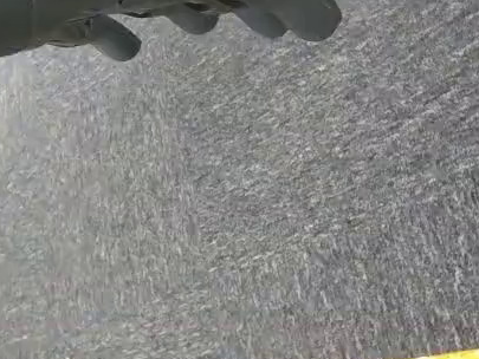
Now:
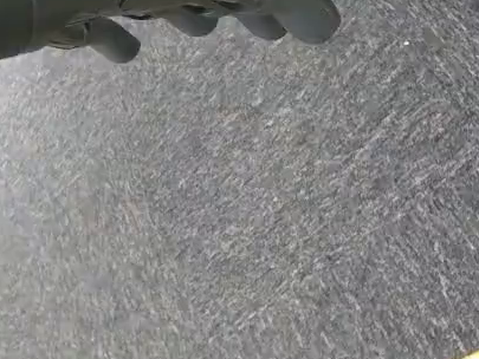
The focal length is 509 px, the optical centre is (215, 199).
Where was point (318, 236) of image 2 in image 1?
[342, 198]
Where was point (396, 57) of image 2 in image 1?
[476, 29]
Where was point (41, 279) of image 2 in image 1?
[58, 169]
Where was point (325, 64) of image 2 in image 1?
[397, 18]
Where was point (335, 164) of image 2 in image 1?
[379, 129]
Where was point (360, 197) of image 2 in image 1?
[395, 169]
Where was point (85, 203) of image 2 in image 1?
[114, 104]
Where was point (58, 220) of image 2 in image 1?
[84, 114]
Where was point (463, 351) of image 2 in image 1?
[457, 346]
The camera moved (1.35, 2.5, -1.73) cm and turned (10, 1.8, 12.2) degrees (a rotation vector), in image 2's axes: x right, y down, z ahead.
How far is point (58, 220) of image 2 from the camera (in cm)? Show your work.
Same point in image 1: (84, 114)
Lens distortion: small
Without the rotation = (84, 114) rotated by (-10, -1.8, -12.2) degrees = (63, 234)
Shift in y = 234 - 220 = 14 px
Pixels from centre = 234 - 199 = 35 px
Depth = (focal length * move down - pixels from centre * move ahead) / shift = (509 * 2.5 - 35 * (-1.73)) / 14 = (1272.5 - (-60.55)) / 14 = 1333.05 / 14 = 95.2 cm
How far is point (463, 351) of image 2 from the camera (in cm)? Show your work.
Same point in image 1: (457, 346)
Lens distortion: small
Without the rotation = (457, 346) rotated by (-10, -1.8, -12.2) degrees = (487, 387)
Shift in y = 387 - 351 = 36 px
Pixels from centre = 387 - 199 = 188 px
Depth = (focal length * move down - pixels from centre * move ahead) / shift = (509 * 2.5 - 188 * (-1.73)) / 36 = (1272.5 - (-325.24)) / 36 = 1597.74 / 36 = 44.4 cm
